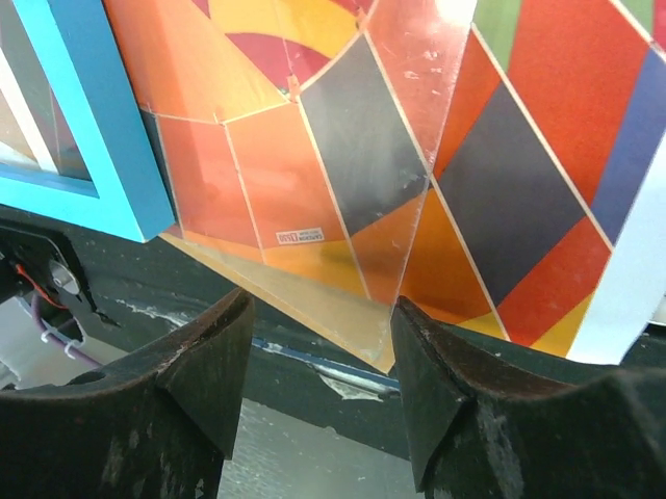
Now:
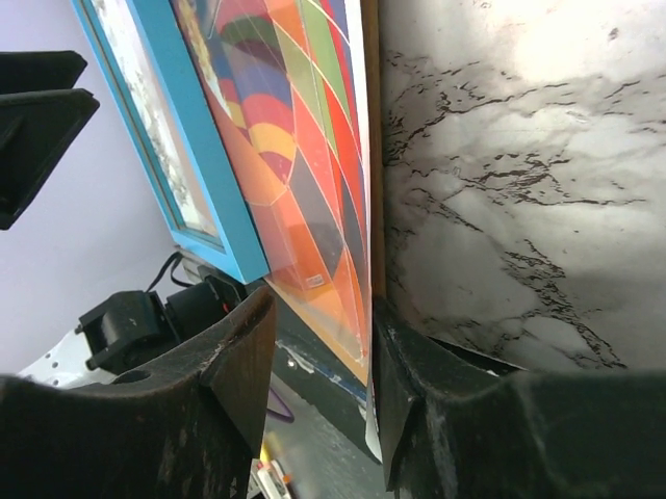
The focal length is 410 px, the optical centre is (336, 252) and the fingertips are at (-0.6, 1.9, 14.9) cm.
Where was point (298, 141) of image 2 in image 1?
[369, 26]
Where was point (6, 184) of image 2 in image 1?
out of view
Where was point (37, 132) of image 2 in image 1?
out of view
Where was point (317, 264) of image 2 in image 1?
[322, 215]
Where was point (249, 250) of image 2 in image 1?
[147, 190]
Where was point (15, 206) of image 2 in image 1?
out of view
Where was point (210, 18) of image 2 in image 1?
out of view
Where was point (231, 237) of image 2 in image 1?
[124, 172]
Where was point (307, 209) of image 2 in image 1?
[336, 138]
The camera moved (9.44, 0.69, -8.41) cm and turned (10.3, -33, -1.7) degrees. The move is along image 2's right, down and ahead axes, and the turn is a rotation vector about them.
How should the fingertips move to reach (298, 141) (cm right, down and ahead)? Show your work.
Same point in image 1: (369, 26)
Lens distortion: small
Corrected for the turn = (369, 26) rotated by (-10.3, 33, 1.7) degrees = (643, 79)
Shift in x = 643 - 298 = 345 px
Pixels from centre = 643 - 336 = 307 px
Depth = (focal length * move right - pixels from centre * move ahead) / shift = (410 * 9.44 - 307 * (-8.41)) / 345 = (3870.4 - (-2581.87)) / 345 = 6452.27 / 345 = 18.7 cm
Right of the camera = (x - centre x) * depth / focal length = (298 - 336) * 18.7 / 410 = -1.7 cm
Down from the camera = (y - centre y) * depth / focal length = (141 - 252) * 18.7 / 410 = -5.1 cm
From the fingertips = (right, down, depth) - fingertips = (-1.7, -5.1, 18.7) - (-0.6, 1.9, 14.9) = (-1.1, -7.0, 3.8) cm
Between the fingers? no
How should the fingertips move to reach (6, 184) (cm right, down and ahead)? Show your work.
Same point in image 1: out of view, so can't triangulate
Depth by eye ~ 21.8 cm
Right of the camera ~ -17.8 cm
Down from the camera ~ -3.7 cm
From the fingertips = (right, down, depth) - fingertips = (-17.8, -3.7, 21.8) - (-0.6, 1.9, 14.9) = (-17.2, -5.6, 6.9) cm
Between the fingers? no
